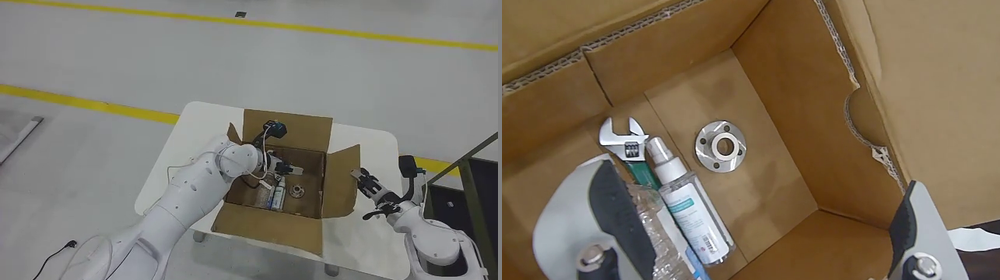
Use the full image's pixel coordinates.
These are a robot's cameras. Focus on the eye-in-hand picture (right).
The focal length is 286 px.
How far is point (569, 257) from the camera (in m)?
0.08
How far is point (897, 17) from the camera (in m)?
0.18
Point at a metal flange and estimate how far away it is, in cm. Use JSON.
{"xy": [719, 146], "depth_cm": 30.1}
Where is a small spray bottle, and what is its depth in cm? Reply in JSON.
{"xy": [689, 211], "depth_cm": 26.6}
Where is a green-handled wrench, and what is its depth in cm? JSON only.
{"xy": [623, 141], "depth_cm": 26.1}
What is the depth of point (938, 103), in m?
0.20
